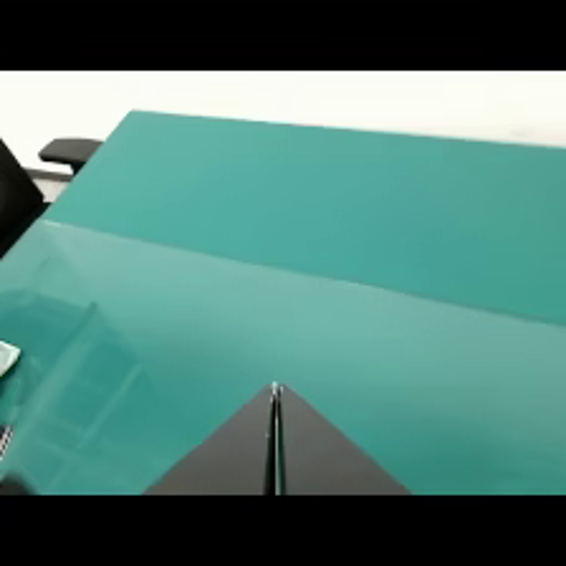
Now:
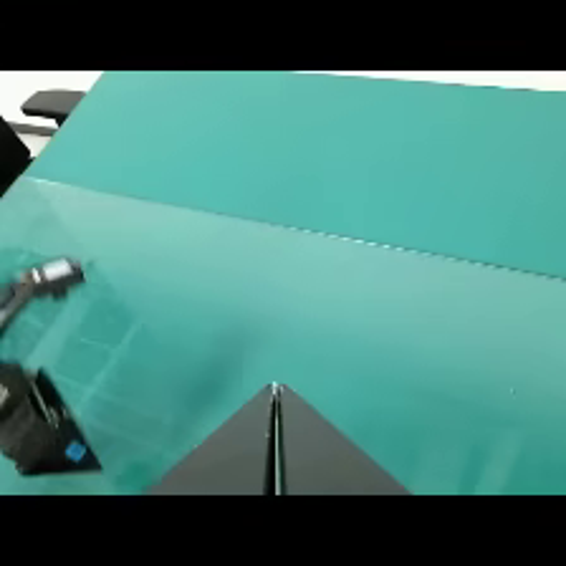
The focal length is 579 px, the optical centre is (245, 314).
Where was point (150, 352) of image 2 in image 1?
[148, 399]
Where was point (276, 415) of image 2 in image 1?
on the gripper
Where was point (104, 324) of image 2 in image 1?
[105, 368]
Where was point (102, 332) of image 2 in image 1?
[102, 376]
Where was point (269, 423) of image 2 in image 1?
on the gripper
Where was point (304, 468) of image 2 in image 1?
on the gripper
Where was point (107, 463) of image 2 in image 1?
hidden
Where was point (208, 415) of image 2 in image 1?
hidden
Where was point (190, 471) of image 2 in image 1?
on the gripper
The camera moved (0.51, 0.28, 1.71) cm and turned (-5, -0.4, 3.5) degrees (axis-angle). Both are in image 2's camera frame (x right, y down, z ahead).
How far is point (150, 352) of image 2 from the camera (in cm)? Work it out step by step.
Match in image 1: (148, 399)
Lens distortion: small
Without the rotation = (148, 399) rotated by (5, 0.4, -3.5) degrees = (157, 353)
Disparity in x = 157 - 150 = 7 px, too small to triangulate
Depth ~ 72.2 cm
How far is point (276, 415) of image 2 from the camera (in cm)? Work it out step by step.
Match in image 1: it moves with the camera, so can't triangulate
Depth ~ 14.3 cm
